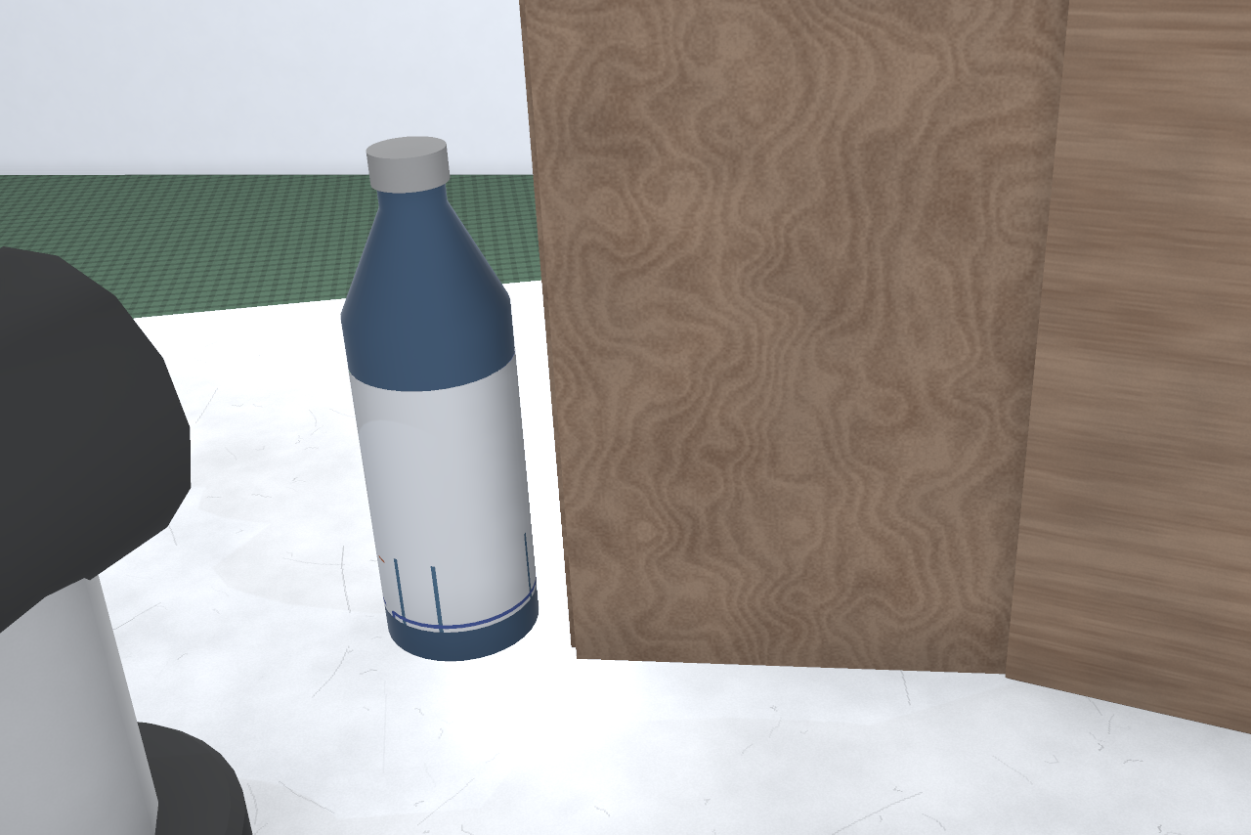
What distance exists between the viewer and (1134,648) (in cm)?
51.9

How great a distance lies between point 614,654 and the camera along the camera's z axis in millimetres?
576

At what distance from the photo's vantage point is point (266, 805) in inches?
20.04

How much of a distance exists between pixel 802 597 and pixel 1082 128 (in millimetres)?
211

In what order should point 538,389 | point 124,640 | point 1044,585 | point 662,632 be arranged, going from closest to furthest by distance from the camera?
point 1044,585 < point 662,632 < point 124,640 < point 538,389

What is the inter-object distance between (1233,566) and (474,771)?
28.6cm

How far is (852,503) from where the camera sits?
52.9 cm

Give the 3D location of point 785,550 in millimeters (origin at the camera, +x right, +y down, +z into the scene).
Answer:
(63, 53, 543)

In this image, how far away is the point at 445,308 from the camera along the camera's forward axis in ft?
1.695

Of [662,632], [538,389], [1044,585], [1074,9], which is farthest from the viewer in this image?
[538,389]

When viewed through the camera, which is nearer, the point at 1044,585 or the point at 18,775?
the point at 18,775

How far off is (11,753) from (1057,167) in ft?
1.211

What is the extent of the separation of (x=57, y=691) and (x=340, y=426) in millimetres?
396

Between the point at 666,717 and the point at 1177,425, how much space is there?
220mm

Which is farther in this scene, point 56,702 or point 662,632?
point 662,632

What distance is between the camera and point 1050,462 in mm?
501

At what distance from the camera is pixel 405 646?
589 mm

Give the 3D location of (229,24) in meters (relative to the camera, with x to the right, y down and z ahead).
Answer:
(-1.004, -0.994, 3.487)

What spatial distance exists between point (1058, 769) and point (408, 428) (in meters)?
0.275

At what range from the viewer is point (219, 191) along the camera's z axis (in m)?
3.546

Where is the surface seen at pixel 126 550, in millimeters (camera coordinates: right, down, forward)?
(-151, 40, 416)

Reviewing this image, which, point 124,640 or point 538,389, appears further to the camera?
point 538,389

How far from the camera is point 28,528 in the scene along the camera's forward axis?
360 millimetres
